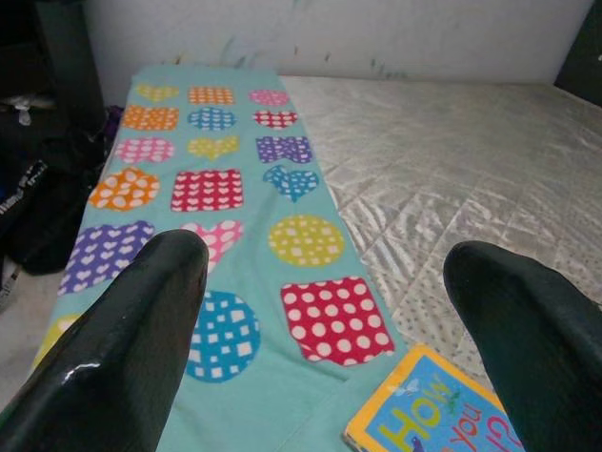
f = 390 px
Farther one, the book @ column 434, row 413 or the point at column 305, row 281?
the point at column 305, row 281
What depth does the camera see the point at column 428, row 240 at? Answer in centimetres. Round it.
74 cm
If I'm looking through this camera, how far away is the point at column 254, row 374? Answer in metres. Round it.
0.48 m
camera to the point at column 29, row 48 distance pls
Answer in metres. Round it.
0.94 m
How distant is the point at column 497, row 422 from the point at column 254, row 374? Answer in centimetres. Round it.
30 cm
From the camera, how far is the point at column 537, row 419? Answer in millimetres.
68 mm
